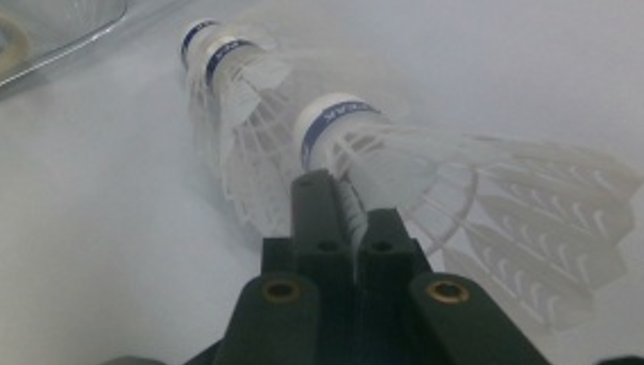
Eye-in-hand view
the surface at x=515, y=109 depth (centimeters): 18.7
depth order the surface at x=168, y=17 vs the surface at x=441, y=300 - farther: surface at x=168, y=17
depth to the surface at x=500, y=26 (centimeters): 21.4
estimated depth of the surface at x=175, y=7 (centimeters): 25.1
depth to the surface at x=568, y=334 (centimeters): 12.1
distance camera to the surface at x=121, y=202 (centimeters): 18.0
